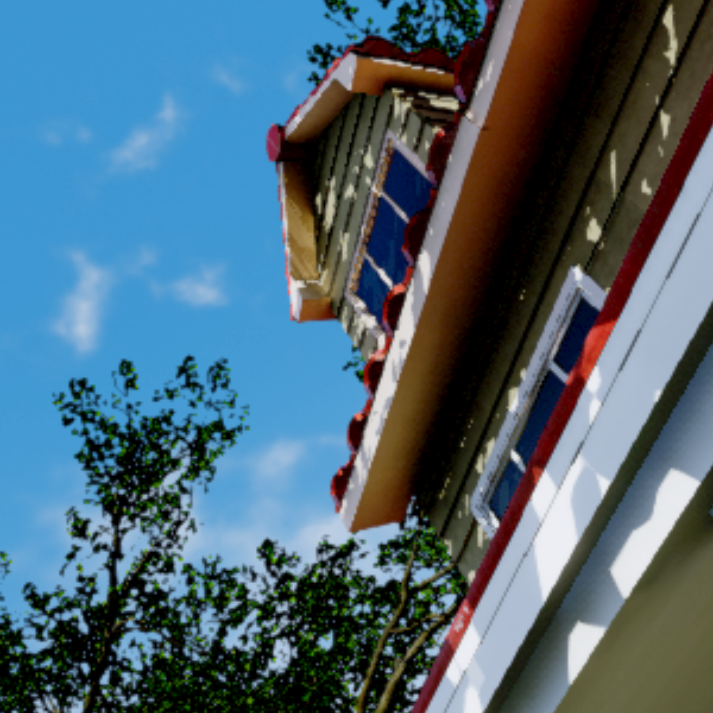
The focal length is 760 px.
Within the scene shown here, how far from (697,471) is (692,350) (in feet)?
0.73

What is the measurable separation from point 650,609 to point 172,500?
57.7ft

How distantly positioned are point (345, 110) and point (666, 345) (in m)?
5.92

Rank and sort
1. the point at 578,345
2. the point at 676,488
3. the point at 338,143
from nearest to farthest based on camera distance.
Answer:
the point at 676,488 → the point at 578,345 → the point at 338,143

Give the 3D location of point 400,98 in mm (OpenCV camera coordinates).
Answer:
(370, -2005, 5909)

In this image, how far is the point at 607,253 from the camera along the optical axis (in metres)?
4.02

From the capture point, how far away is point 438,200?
461 centimetres

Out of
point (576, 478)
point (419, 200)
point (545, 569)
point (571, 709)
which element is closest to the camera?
point (576, 478)

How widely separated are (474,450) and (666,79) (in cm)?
273

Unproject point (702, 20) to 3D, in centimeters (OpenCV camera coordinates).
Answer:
(164, -159, 339)

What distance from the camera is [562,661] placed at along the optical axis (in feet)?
5.31

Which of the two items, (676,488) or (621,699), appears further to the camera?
(621,699)

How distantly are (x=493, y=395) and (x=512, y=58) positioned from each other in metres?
2.13

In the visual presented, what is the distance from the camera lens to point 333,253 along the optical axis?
279 inches

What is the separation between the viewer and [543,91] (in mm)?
4190

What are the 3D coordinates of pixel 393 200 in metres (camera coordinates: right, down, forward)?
(0.33, -1.26, 6.15)

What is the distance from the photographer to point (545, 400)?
15.2 feet

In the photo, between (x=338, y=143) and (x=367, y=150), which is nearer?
(x=367, y=150)

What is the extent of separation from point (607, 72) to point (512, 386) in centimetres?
198

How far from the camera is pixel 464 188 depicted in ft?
14.4

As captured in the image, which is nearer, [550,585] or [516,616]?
[550,585]

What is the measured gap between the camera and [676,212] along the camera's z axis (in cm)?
120

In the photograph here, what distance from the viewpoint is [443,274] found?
4.75 meters
